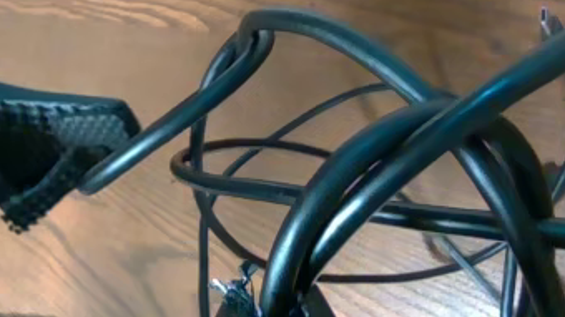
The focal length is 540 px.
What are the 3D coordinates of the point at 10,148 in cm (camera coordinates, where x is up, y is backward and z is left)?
(0.4, -19.1, 9.9)

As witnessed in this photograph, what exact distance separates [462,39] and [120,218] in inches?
13.45

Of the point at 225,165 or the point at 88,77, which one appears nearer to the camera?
the point at 225,165

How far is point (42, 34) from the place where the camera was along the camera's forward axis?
65.6 cm

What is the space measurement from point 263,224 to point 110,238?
7.54 inches

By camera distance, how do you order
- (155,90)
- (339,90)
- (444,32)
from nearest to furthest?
(444,32)
(339,90)
(155,90)

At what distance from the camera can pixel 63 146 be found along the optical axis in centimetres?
18.8

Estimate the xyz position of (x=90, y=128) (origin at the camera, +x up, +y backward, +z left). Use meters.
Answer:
(0.010, -0.179, 0.065)

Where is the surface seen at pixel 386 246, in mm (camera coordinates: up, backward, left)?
(-52, -328, -62)

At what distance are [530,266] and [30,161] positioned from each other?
168 mm

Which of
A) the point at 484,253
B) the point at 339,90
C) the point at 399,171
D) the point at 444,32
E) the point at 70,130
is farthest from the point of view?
the point at 339,90

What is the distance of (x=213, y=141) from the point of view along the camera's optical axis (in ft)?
1.411

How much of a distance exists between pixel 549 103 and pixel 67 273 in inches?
18.45

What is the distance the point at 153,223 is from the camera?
1.536 ft

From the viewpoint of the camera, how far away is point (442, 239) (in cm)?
30.5

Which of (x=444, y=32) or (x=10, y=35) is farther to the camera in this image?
(x=10, y=35)

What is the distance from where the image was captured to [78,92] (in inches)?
22.83

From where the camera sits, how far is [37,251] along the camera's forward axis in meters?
0.592

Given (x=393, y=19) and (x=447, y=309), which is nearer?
(x=447, y=309)

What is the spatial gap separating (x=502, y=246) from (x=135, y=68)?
37.2cm

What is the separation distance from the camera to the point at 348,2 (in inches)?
14.48

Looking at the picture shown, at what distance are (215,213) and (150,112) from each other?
0.131m

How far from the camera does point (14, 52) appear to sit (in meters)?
0.704
